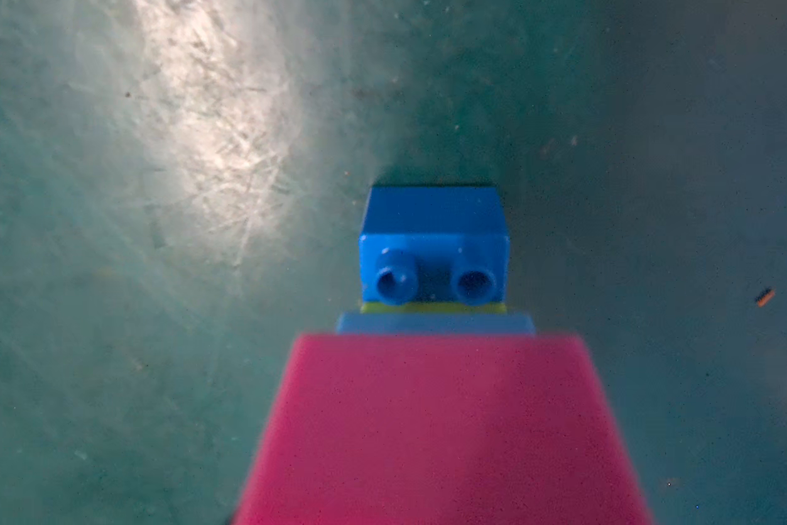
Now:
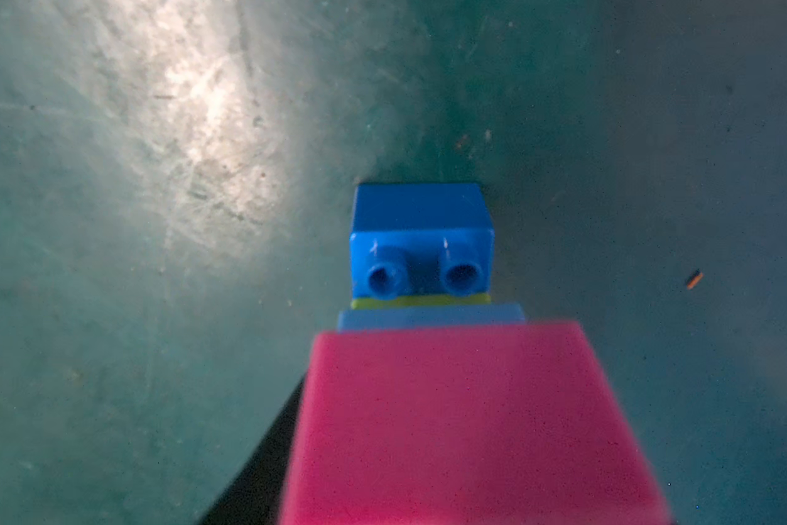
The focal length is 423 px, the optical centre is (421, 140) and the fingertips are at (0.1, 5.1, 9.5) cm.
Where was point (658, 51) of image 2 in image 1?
[750, 63]
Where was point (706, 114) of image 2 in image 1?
out of view
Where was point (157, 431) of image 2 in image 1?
[213, 426]
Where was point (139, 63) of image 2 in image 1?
[237, 54]
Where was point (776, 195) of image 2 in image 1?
out of view
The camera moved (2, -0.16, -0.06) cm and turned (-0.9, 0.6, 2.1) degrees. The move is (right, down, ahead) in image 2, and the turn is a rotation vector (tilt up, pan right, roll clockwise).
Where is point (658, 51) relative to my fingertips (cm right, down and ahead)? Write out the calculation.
In image 1: (750, 63)
Lens distortion: small
Corrected for the turn = (750, 63) rotated by (0.9, -0.6, -2.1) degrees = (741, 45)
Shift in x = 741 - 658 = 83 px
Pixels from centre = 741 - 421 = 320 px
Depth = (focal length · move right - pixels from centre · move ahead) / shift = (423 · 2 - 320 · (-0.06)) / 83 = (846 - (-19.2)) / 83 = 865.2 / 83 = 10.4 cm
Right of the camera ≈ 5.8 cm
Down from the camera ≈ -2.0 cm
Offset = (right, down, depth) - fingertips = (5.8, -2.0, 10.4) - (0.1, 5.1, 9.5) = (5.7, -7.1, 0.9) cm
Between the fingers? no
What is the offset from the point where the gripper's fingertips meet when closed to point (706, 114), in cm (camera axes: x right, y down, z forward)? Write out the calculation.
In image 1: out of view, so can't triangulate
Depth ≈ 10.9 cm
Right of the camera = (x - centre x) · depth / focal length = (706 - 421) · 10.9 / 423 = 7.3 cm
Down from the camera = (y - centre y) · depth / focal length = (114 - 140) · 10.9 / 423 = -0.7 cm
Offset = (right, down, depth) - fingertips = (7.3, -0.7, 10.9) - (0.1, 5.1, 9.5) = (7.2, -5.8, 1.4) cm
Between the fingers? no
